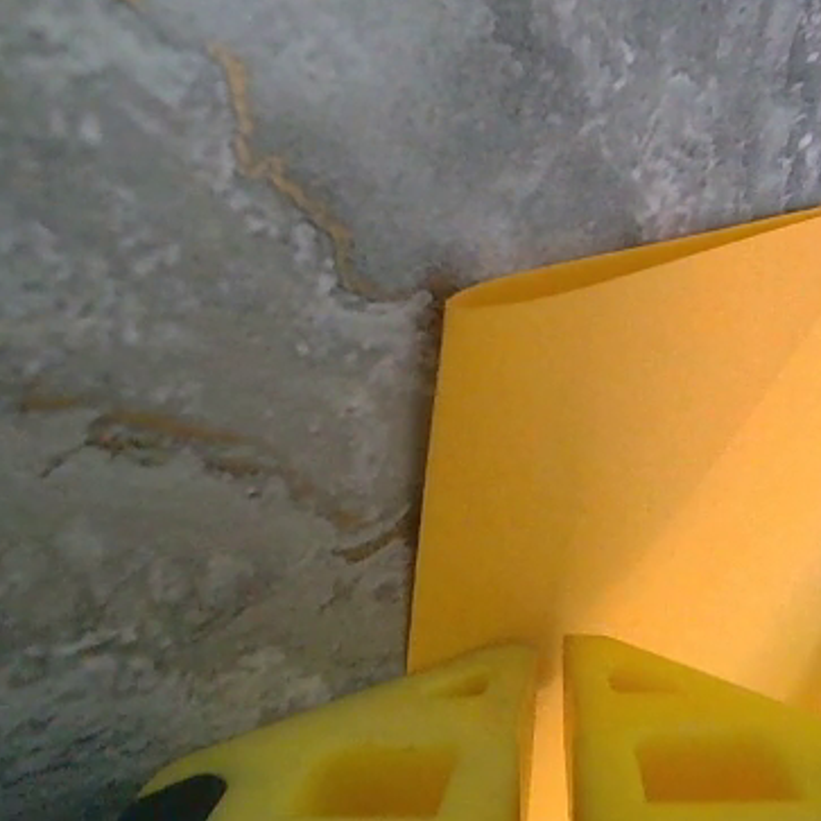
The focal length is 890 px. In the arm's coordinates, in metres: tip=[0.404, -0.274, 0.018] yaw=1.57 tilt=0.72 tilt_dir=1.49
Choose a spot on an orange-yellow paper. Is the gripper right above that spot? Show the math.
Orange-yellow paper: at (679, 428)
Going straight down, the gripper lands at: (531, 678)
Gap right in the picture ≈ 0.018 m
Gap up in the picture ≈ 0.024 m
Picture right, in the arm's axes = (cos(yaw), sin(yaw)) = (cos(1.57), sin(1.57)) = (0.001, 1.000)
Picture up, in the arm's axes = (-sin(yaw), cos(yaw)) = (-1.000, 0.001)
Move = gap right × picture right + gap up × picture up = 0.018 × (0.001, 1.000) + 0.024 × (-1.000, 0.001) = (-0.024, 0.018) m
Target = tip + move = (0.404, -0.274) + (-0.024, 0.018) = (0.380, -0.256) m
Distance to move = √((-0.024)² + 0.018²) = 0.030 m
Lined up (within 0.02 m)? 0.030 ≥ 0.02, so no
